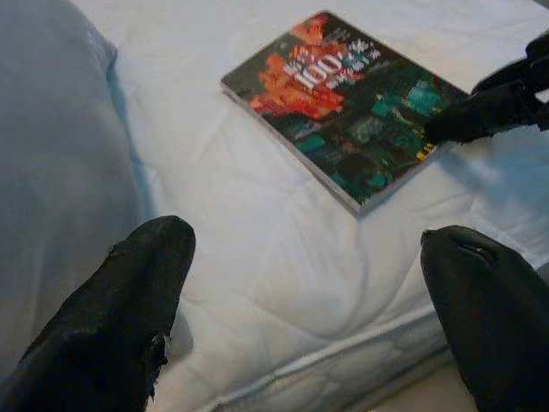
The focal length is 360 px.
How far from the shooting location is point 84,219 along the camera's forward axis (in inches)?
7.85

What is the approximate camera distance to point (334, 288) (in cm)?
27.9

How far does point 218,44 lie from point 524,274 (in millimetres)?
441

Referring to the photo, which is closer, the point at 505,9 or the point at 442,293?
the point at 442,293

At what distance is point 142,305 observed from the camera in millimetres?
70

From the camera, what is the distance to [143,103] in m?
0.40

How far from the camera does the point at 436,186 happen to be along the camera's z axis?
298 millimetres

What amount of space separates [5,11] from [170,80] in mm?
174

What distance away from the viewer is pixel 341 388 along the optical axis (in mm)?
362

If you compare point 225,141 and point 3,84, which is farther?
point 225,141

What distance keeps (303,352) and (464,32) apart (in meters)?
0.37

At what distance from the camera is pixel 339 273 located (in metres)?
0.28

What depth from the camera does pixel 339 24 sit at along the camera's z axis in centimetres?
38.5

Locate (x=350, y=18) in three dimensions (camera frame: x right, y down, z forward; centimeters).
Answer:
(9.0, -22.3, 43.3)

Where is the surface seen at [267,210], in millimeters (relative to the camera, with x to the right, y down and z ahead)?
(-5, 4, 298)

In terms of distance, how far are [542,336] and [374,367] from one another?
332mm

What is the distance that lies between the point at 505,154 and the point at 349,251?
0.16 metres

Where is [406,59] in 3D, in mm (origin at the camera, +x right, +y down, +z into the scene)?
(126, -140, 347)

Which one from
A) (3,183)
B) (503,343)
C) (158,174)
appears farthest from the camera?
(158,174)

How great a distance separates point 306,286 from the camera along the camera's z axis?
0.906 feet

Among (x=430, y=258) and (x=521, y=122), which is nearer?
(x=430, y=258)

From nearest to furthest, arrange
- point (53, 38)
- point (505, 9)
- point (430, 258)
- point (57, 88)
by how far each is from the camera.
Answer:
point (430, 258), point (57, 88), point (53, 38), point (505, 9)

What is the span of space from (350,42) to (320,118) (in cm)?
10.3
